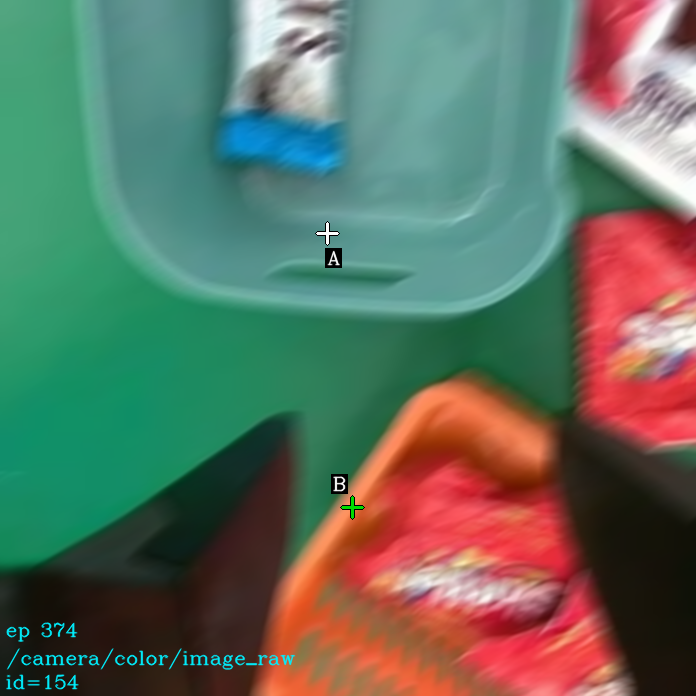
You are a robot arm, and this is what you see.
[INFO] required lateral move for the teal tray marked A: left
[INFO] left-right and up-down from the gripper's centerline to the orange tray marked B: left 0.012 meters and down 0.037 meters
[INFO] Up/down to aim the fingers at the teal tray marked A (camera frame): up
